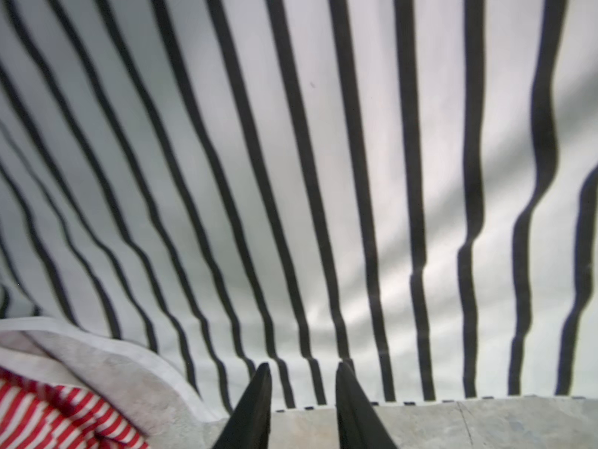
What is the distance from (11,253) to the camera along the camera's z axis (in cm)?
14.6

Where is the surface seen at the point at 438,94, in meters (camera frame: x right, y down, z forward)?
(0.044, -0.038, 0.079)

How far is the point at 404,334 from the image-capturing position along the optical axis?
117mm

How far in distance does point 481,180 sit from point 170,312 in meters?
0.157

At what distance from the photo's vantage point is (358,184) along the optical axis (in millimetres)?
95

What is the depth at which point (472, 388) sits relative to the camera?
122 mm

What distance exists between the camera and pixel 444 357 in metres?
0.118

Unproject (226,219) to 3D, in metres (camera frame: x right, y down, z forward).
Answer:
(-0.032, -0.002, 0.111)

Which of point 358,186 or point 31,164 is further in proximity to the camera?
point 31,164

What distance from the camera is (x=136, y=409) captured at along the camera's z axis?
0.620 feet

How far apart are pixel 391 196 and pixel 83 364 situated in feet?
0.750

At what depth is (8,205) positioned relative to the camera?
13.2cm

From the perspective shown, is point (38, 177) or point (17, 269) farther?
point (17, 269)

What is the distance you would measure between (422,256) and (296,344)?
0.251 feet

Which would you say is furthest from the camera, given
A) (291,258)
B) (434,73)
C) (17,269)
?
(17,269)

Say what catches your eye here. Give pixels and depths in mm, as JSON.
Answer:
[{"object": "hem", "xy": [453, 399], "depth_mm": 127}]

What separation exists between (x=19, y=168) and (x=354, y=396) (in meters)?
0.172

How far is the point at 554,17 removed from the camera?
68mm
